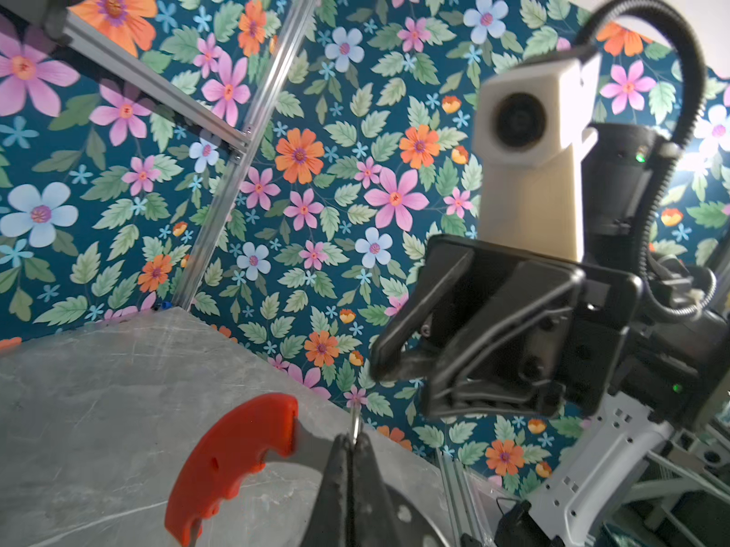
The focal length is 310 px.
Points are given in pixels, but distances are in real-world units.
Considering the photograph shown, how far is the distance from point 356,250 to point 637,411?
0.538 m

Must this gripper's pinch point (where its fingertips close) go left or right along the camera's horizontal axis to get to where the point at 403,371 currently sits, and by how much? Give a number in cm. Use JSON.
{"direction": "right", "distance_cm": 2.0}

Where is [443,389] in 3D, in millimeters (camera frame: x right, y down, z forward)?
(27, 38, 108)

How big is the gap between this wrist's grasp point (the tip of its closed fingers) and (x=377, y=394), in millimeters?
698

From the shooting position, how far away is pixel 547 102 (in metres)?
0.116

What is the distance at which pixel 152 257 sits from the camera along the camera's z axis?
0.614 metres

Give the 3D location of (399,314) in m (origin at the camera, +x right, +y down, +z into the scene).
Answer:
(0.014, 0.016, 0.130)

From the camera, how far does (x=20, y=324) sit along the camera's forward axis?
424 millimetres

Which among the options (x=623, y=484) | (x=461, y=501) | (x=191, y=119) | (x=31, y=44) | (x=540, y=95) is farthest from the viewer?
(x=461, y=501)

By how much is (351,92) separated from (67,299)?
66.0 cm

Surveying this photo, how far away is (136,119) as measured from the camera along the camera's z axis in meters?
0.458

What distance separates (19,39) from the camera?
30.5 centimetres

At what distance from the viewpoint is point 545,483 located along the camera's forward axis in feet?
1.416

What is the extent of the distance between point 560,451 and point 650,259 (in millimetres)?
690

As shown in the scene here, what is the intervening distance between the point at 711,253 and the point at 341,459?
934mm

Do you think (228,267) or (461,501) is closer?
(461,501)

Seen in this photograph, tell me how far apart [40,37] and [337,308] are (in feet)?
1.980

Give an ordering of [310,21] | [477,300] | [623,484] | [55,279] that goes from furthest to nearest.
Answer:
[310,21], [55,279], [623,484], [477,300]

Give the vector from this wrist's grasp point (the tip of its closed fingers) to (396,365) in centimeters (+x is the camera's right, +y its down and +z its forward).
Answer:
(1.7, -1.7, 3.2)

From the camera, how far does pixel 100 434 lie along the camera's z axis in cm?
36.6

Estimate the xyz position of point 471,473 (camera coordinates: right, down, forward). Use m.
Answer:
(0.251, 0.443, 0.728)

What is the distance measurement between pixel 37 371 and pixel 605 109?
1.070m

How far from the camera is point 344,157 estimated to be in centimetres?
71.3

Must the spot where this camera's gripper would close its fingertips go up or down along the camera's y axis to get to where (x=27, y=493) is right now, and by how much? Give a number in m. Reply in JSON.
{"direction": "down", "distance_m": 0.148}

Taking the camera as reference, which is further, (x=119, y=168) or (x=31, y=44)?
(x=119, y=168)

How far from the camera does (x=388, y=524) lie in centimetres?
6.1
